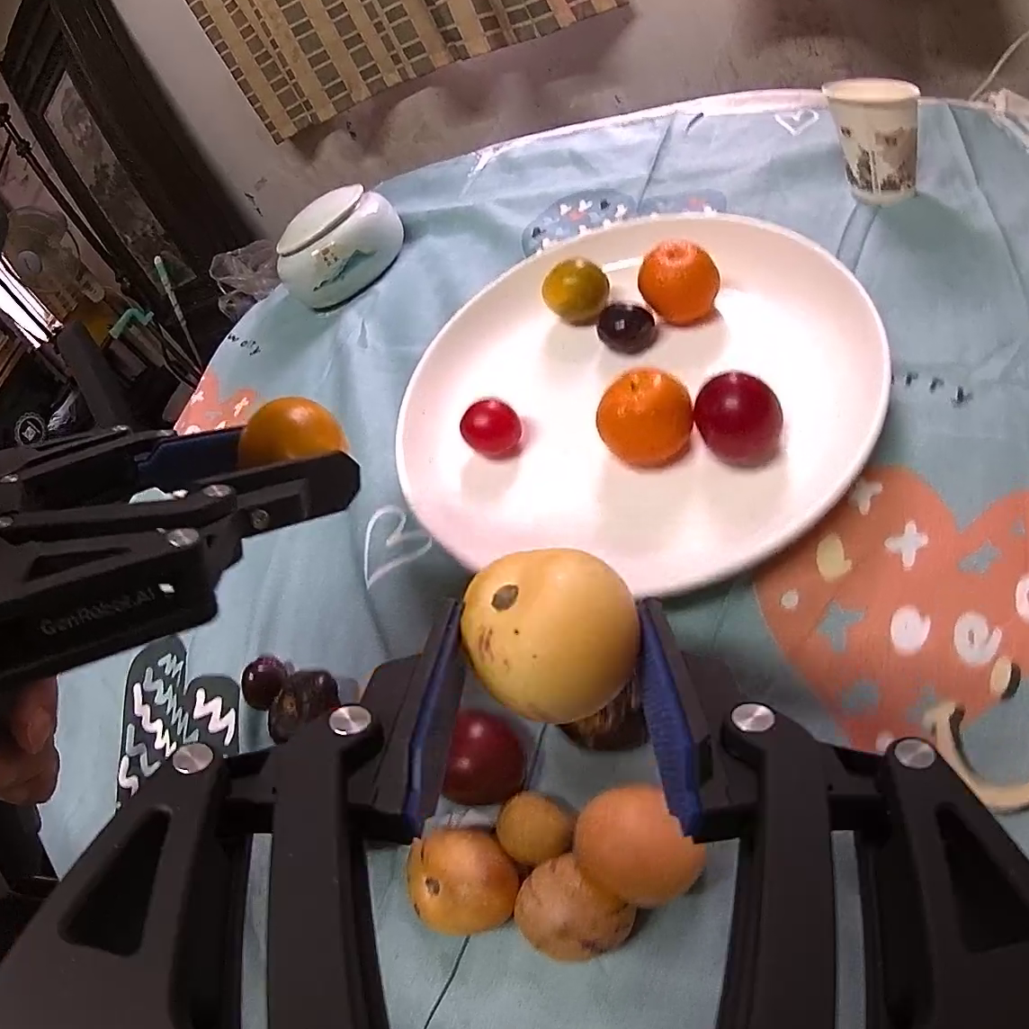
Input: Ignore everything else; how wide is the orange near (643, 413), in inches? Digits only.
Output: 1.7
Input: Depth of the tan speckled fruit near (568, 917) from the viewer, in inches? Digits only.
Output: 5.3
Input: The yellow fruit near (549, 620) width, in inches? Digits only.
Output: 1.4
Input: Any idea how far the tan speckled fruit near (568, 917) is from the white oval plate near (793, 319), in inches? Digits only.
Output: 11.3
